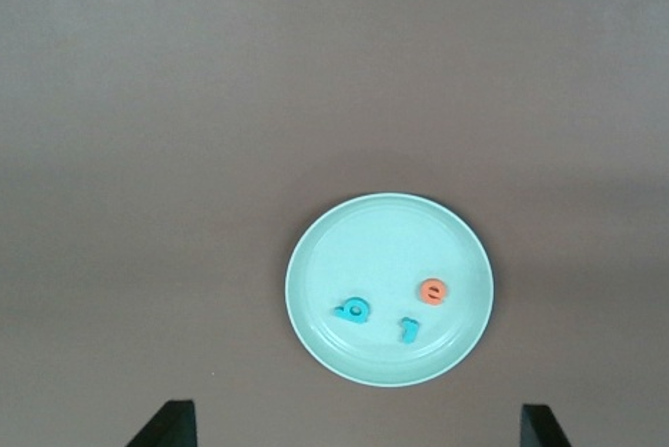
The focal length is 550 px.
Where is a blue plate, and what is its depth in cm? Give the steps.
Location: (363, 316)
Endpoints: (286, 289), (492, 289)
Span in pixels = 492 - 286 = 206 px
Actual span ≈ 19.8 cm
Depth = focal length × actual span / span in pixels = 550 × 19.8 / 206 = 52.9 cm
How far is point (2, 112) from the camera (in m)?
0.506
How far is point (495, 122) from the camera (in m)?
0.509
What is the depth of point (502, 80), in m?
0.500
